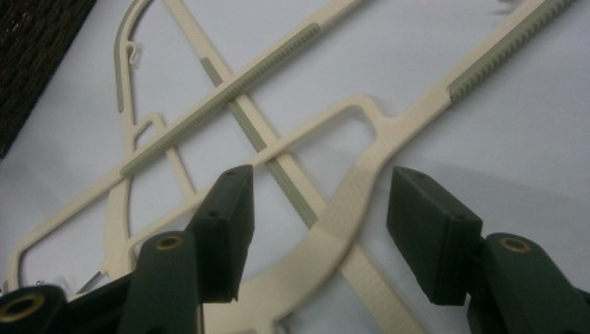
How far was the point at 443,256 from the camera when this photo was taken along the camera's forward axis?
65 millimetres

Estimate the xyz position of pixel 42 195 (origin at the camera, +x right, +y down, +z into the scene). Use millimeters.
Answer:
(-208, 24, 248)

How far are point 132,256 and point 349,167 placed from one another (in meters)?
0.134

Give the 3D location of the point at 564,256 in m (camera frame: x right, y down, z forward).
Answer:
(0.078, 0.026, 0.087)

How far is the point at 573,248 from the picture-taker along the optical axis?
8.6 centimetres

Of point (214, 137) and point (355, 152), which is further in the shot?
point (214, 137)

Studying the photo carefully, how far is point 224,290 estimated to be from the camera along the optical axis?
0.073 m

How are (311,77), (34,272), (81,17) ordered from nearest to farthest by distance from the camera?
(311,77)
(34,272)
(81,17)

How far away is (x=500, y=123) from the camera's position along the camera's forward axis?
0.349 ft

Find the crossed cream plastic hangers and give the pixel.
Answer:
[348, 202]

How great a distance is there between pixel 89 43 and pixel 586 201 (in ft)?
1.264

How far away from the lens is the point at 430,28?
0.132m

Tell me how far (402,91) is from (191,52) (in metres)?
0.155

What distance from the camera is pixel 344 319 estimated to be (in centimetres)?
10.9

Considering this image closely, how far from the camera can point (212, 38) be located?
8.14 inches

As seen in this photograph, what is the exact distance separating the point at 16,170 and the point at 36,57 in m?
0.116

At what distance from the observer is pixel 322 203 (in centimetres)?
12.8

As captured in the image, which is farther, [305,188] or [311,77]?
[311,77]
